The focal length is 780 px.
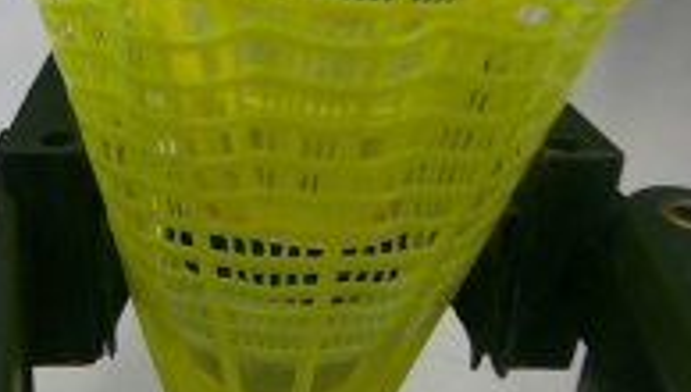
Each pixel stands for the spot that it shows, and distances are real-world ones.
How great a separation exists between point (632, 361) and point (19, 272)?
6.1cm

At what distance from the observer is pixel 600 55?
0.924 feet

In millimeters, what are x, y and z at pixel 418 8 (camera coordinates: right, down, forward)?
(5, -15, 61)

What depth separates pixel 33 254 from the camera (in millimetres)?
81

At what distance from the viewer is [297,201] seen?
69 millimetres

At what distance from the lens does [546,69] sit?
68 mm

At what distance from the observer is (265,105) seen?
0.063 meters

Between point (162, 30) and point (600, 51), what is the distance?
247 mm

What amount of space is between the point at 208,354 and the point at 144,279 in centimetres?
1.0

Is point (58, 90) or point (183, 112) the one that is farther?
point (58, 90)

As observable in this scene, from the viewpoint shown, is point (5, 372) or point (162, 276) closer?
point (5, 372)

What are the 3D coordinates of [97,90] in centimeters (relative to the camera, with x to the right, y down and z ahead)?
(-2.2, -0.9, 6.7)

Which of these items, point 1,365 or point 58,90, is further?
point 58,90

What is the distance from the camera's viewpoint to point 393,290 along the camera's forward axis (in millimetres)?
78

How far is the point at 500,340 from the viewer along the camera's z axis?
0.323 feet

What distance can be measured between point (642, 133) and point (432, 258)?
195 mm

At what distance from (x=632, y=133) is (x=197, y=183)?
0.211m

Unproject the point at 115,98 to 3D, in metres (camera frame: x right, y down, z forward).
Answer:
(-0.020, -0.009, 0.066)

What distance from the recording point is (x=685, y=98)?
264 millimetres

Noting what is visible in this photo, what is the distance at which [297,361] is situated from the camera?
0.265 feet

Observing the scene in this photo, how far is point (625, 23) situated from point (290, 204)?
0.256 metres
